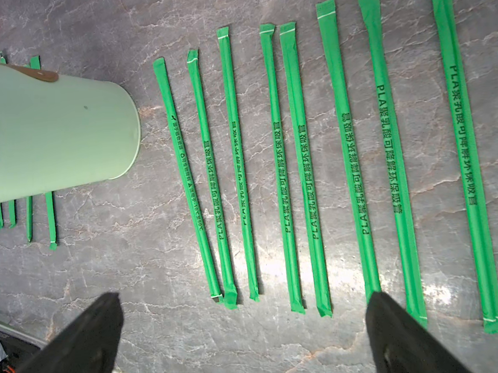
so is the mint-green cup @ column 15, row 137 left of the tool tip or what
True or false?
true

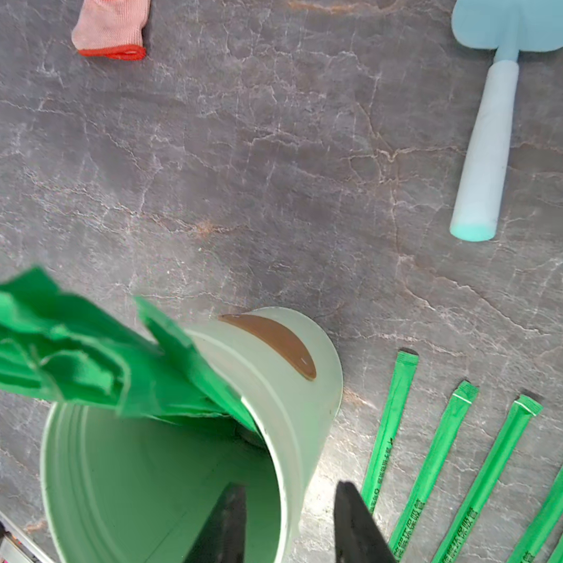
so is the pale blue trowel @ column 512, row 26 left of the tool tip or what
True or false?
false

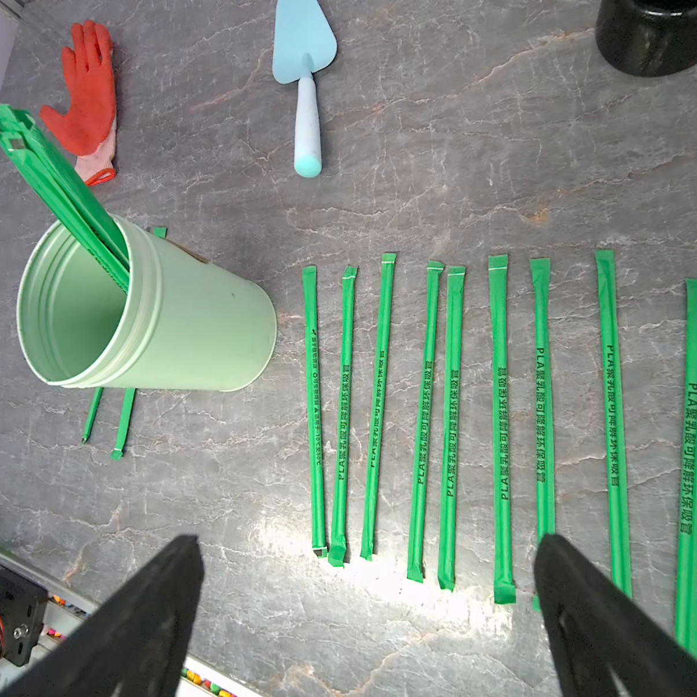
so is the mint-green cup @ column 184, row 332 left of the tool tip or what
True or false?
true

